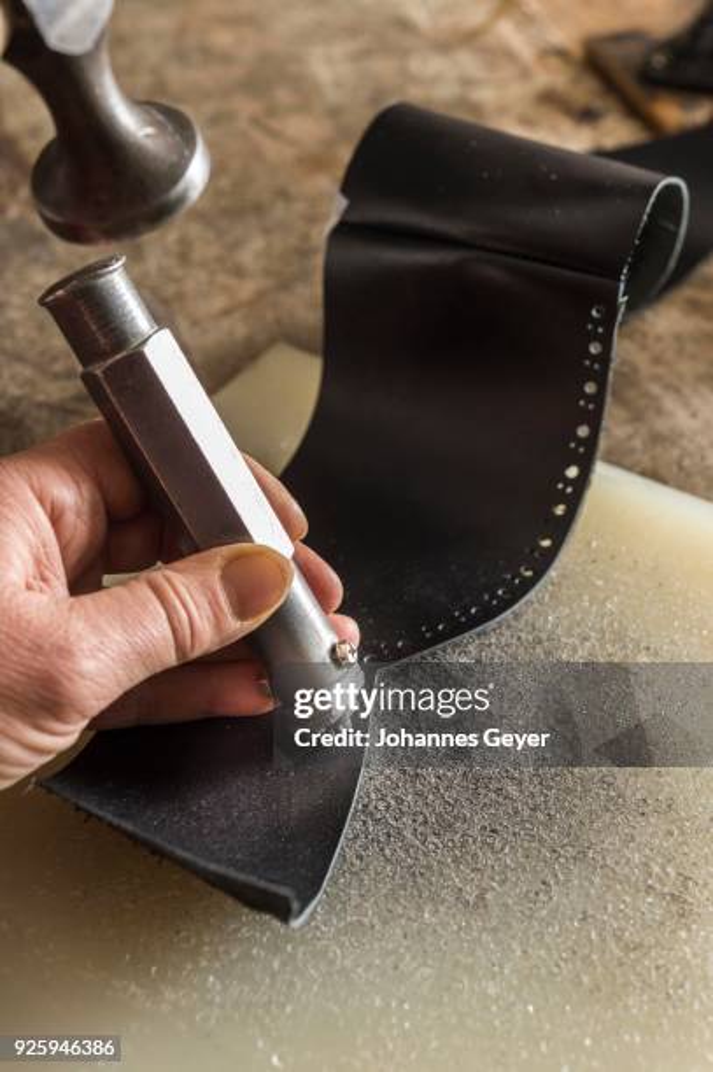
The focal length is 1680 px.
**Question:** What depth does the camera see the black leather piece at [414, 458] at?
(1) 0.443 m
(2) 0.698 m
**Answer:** (1)

